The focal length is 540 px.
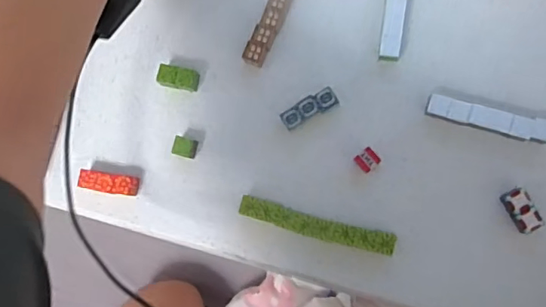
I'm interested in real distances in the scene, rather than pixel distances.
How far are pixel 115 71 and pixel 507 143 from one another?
43.3 centimetres

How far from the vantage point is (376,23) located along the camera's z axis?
22.36 inches

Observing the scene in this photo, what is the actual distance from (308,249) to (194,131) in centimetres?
18.1

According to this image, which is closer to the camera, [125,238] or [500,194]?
[500,194]

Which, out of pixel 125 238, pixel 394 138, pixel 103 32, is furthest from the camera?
pixel 125 238

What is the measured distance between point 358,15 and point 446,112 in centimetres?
13.9

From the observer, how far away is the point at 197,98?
23.78 inches

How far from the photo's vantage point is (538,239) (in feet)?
1.771

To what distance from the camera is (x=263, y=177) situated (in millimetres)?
585

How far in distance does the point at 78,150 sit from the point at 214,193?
16.9 cm

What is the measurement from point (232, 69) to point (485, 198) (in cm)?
30.0

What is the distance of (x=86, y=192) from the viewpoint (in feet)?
1.976

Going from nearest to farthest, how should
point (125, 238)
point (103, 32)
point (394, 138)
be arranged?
point (103, 32)
point (394, 138)
point (125, 238)

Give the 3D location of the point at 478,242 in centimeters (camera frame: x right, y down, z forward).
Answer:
(20.7, 9.0, 54.4)

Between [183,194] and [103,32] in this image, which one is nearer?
[103,32]

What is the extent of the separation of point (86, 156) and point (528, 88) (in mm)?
485

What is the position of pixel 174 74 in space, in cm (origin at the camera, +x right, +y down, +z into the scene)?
(-10.7, -8.7, 58.8)

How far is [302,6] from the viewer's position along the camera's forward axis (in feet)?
1.949

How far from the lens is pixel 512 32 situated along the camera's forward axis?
561 mm

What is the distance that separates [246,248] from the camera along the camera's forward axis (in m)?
0.582

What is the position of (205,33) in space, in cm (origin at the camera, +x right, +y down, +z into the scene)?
(-7.6, -13.6, 61.0)

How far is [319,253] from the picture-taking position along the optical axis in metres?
0.571

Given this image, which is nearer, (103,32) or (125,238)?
(103,32)
